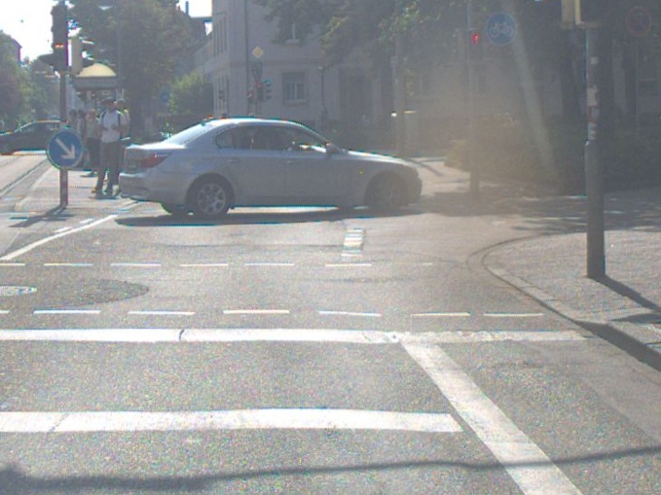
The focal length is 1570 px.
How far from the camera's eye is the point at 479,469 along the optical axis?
22.9ft

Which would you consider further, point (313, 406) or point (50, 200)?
point (50, 200)

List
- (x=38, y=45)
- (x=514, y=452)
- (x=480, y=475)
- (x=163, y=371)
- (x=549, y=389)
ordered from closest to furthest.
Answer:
(x=480, y=475) < (x=514, y=452) < (x=549, y=389) < (x=163, y=371) < (x=38, y=45)

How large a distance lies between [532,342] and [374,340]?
1.10 m

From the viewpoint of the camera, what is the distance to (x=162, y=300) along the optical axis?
1311 centimetres

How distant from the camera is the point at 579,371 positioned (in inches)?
382

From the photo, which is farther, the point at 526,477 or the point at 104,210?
the point at 104,210

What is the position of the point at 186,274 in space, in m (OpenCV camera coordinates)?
(-1.42, 0.26, 15.58)

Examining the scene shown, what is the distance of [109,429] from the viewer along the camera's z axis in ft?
25.9

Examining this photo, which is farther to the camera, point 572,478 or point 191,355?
point 191,355

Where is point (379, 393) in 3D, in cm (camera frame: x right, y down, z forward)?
(27, 79, 904)

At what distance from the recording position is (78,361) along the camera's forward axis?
10001mm

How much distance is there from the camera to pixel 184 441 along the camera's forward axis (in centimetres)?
761

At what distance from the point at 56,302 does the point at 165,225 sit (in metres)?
10.0

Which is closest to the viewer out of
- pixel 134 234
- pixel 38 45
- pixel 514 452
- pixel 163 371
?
pixel 514 452

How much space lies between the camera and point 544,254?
1742 cm

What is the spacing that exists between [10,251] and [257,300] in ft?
19.6

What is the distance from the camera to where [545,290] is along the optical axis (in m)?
14.1

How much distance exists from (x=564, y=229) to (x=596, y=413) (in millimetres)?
12938

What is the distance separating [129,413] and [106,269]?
777 centimetres

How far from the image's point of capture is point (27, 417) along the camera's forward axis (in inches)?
325

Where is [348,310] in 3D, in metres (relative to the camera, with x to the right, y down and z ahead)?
(0.14, 0.48, 12.70)

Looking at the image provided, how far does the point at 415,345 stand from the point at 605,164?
70.3ft
